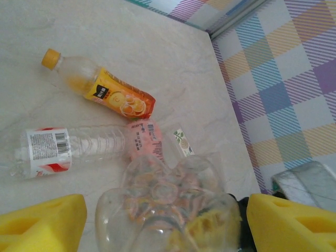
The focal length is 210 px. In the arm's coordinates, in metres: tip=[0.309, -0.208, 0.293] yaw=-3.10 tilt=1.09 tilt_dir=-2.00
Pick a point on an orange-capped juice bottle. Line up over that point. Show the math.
Orange-capped juice bottle: pixel (113, 94)
Spot straight below the gripper: (34, 220)
Error right in the image ≈ 0.062 m
Error up in the image ≈ 0.201 m
Image right, in the arm's axes = (cos(yaw), sin(yaw)) = (cos(-3.10), sin(-3.10)) = (-0.999, -0.042)
Image up, in the arm's axes = (-sin(yaw), cos(yaw)) = (0.042, -0.999)
Move = error right × image right + error up × image up = 0.062 × (-0.999, -0.042) + 0.201 × (0.042, -0.999) = (-0.053, -0.203) m
Target = tip + move = (0.309, -0.208) + (-0.053, -0.203) = (0.256, -0.411) m
Length of the move = √((-0.053)² + (-0.203)²) = 0.210 m
Lined up already (within 0.02 m)? 0.210 ≥ 0.02, so no
